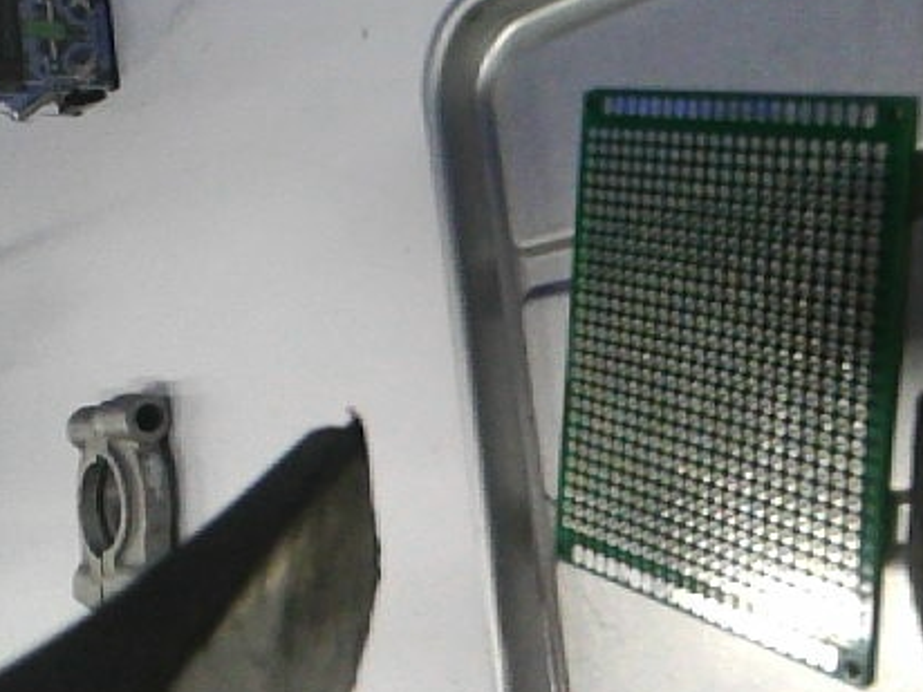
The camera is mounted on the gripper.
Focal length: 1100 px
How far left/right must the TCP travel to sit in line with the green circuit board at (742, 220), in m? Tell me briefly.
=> 0.015m right.
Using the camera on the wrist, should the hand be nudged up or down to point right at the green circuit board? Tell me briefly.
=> Looks like up.
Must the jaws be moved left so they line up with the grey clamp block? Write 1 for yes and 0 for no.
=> 1
